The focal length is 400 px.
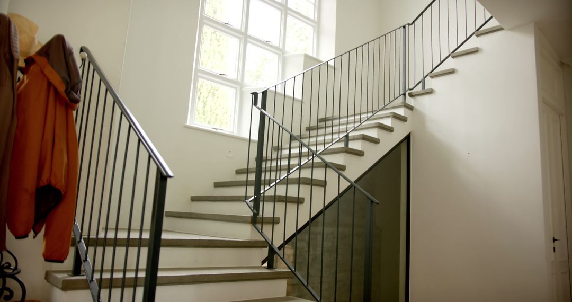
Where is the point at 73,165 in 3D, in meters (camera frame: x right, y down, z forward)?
(-1.11, 0.08, 2.08)

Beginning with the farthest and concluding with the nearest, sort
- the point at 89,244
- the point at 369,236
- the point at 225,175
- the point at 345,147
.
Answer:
the point at 225,175 → the point at 345,147 → the point at 369,236 → the point at 89,244

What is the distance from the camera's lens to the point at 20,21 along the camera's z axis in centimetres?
222

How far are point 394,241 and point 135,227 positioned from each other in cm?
306

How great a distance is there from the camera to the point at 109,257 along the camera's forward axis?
2.61 meters

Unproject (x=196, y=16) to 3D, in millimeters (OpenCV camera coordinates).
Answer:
(-1073, -1611, 4777)

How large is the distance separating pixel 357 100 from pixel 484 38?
8.05ft

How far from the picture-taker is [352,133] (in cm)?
456

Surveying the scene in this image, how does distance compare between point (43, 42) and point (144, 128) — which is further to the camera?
point (144, 128)

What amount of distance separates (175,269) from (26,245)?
90cm

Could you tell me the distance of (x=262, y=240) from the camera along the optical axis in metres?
3.21

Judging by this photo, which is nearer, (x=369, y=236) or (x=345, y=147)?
(x=369, y=236)

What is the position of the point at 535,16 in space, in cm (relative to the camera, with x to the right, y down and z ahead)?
(233, -126, 373)

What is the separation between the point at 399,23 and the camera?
696 centimetres

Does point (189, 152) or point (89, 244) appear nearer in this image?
point (89, 244)

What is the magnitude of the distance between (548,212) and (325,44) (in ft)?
13.2

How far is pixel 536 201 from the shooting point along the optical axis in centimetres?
367

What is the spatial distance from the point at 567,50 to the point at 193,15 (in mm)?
4181

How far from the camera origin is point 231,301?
2656 millimetres

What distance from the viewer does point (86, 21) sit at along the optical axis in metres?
2.83

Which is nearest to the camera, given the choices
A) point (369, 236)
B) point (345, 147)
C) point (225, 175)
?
point (369, 236)

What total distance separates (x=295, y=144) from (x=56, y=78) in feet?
10.6

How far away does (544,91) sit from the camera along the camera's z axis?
4016mm
